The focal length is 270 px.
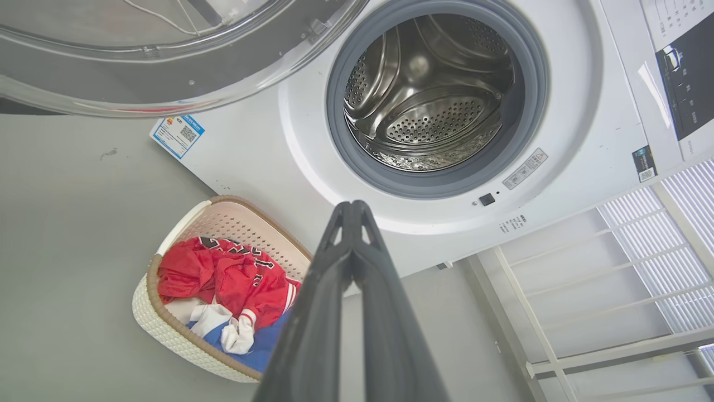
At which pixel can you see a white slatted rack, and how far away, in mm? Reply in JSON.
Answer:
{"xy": [614, 291], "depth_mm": 1355}

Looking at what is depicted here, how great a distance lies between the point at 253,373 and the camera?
37.7 cm

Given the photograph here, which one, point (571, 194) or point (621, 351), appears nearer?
point (571, 194)

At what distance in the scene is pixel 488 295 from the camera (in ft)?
5.70

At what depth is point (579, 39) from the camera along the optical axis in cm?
35.6

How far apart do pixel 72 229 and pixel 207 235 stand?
0.20m

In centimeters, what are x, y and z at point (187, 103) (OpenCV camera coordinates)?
(-16.0, -8.5, 25.7)

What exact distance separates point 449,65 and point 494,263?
154.1 cm

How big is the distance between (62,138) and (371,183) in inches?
22.16

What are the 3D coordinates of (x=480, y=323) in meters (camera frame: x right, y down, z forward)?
(0.710, 0.740, 1.534)

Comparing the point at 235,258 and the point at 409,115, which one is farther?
the point at 409,115

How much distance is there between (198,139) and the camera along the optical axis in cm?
53.7

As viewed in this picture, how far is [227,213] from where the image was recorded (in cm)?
51.6

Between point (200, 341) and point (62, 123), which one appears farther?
point (62, 123)

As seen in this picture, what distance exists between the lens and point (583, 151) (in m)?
0.42

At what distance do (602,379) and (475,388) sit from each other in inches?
31.16

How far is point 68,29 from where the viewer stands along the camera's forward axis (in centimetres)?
19.3

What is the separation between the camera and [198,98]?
0.853ft
